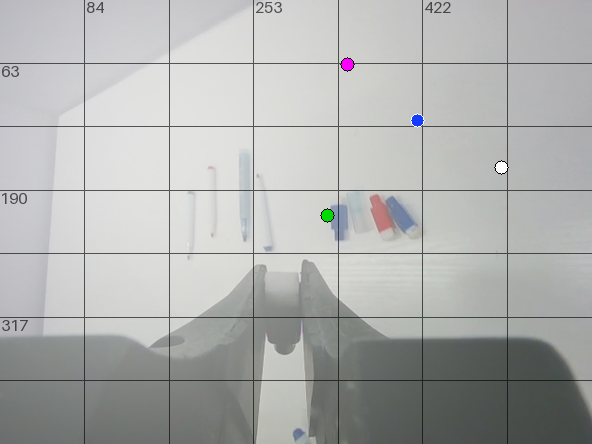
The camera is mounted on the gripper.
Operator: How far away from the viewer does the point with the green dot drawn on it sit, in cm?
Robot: 35.3 centimeters.
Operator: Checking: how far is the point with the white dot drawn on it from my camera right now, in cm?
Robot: 27.2 centimeters.
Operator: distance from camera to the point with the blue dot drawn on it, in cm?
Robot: 31.3 centimeters.
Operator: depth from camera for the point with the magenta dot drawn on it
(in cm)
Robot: 35.9 centimeters.
